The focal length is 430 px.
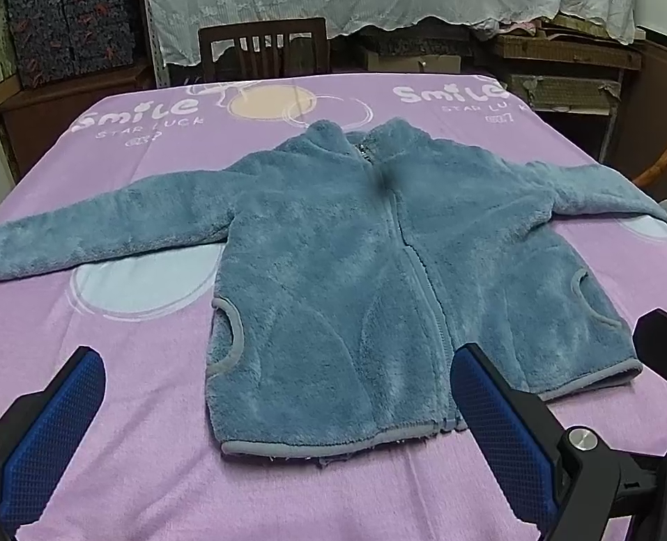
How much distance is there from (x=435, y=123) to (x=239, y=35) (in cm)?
63.8

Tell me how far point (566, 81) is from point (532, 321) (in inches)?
58.75

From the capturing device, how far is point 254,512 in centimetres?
20.5

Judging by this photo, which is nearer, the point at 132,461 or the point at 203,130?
the point at 132,461

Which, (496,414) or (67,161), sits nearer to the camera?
(496,414)

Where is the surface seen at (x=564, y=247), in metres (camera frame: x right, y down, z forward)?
(0.223, -0.017, 0.368)

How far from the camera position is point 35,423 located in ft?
0.228

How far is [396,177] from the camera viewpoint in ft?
1.527

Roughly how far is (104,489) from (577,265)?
1.330 feet

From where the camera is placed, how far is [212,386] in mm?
239

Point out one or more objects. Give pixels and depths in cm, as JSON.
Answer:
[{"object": "blue fleece zip jacket", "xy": [375, 271], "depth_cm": 34.4}, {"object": "purple table cover", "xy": [152, 381], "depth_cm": 27.1}]

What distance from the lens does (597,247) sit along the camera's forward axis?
402 mm

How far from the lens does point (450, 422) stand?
0.245 m

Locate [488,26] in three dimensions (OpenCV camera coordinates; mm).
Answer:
(563, -814, 1229)

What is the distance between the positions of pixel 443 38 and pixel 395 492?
146.9 cm

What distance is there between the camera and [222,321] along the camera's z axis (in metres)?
0.276

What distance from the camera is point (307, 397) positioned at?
0.827 ft

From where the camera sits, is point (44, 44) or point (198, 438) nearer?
point (198, 438)
